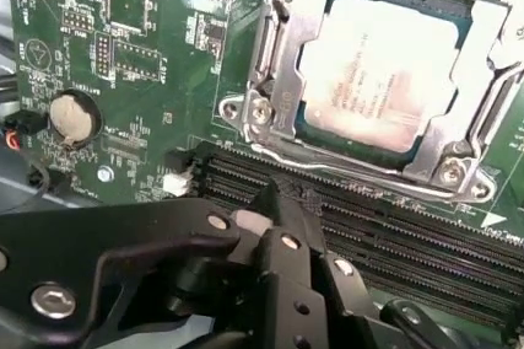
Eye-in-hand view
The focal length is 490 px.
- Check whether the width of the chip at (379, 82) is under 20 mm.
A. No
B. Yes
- A
